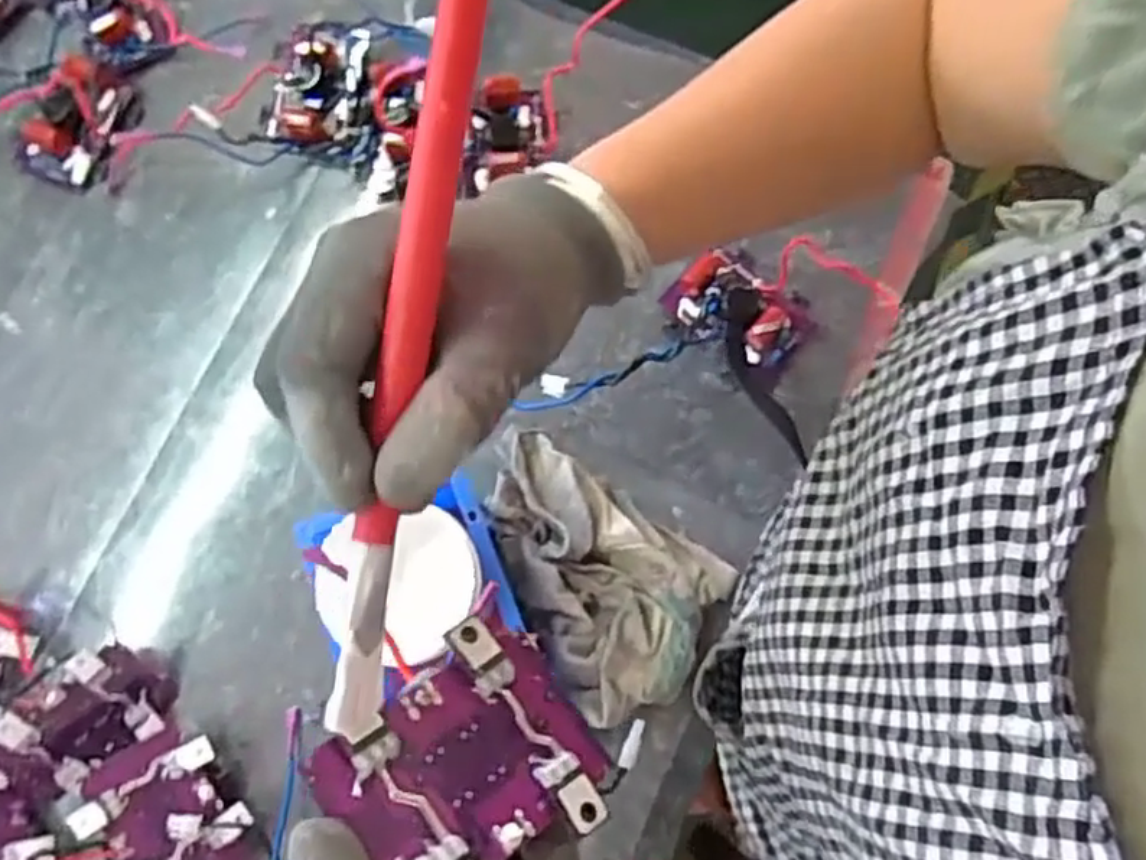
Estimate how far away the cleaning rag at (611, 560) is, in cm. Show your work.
Opposite edges: (485, 509), (696, 659)
Physical size ≈ 17.3 cm
Apparent size = √((696 - 485)² + (659 - 509)²) = 259 px
Focal length ≈ 930 px
Distance from the camera = focal length × physical size / apparent size = 930 × 17.3 / 259 = 62.1 cm
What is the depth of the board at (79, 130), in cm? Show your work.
Opposite edges: (105, 65), (28, 172)
Physical size ≈ 10.3 cm
Apparent size = √((105 - 28)² + (172 - 65)²) = 132 px
Distance from the camera = focal length × physical size / apparent size = 930 × 10.3 / 132 = 72.6 cm
